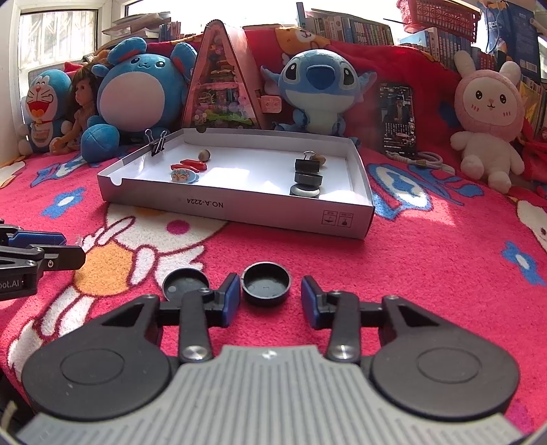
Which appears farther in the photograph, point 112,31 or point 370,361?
point 112,31

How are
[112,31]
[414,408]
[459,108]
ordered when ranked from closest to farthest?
[414,408] < [459,108] < [112,31]

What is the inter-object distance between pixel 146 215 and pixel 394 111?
0.483m

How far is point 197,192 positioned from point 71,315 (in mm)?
154

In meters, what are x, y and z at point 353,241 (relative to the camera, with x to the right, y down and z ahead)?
(0.075, 0.022, 0.221)

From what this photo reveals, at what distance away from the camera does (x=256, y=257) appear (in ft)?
0.665

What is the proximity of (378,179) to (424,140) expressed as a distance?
0.774 feet

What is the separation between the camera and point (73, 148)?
0.477 m

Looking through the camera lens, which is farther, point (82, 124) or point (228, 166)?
point (82, 124)

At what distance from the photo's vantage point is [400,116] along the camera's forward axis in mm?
441

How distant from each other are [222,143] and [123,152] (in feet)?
0.674

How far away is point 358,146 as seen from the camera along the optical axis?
0.419 metres

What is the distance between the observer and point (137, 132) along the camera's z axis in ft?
1.524

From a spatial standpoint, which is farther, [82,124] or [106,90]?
[82,124]

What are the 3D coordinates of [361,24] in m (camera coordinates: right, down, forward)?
(0.219, -0.459, 0.449)

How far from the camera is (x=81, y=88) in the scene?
1.376ft

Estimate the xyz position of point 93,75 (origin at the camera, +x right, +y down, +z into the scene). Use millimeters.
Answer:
(-403, -325, 407)

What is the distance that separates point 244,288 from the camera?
0.508 feet

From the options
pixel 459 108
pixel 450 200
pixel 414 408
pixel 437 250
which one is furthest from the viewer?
pixel 459 108

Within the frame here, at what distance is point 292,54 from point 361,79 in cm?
15.5

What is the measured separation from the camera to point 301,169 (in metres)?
0.345

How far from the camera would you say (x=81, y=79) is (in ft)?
1.316

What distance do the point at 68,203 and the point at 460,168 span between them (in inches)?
26.23
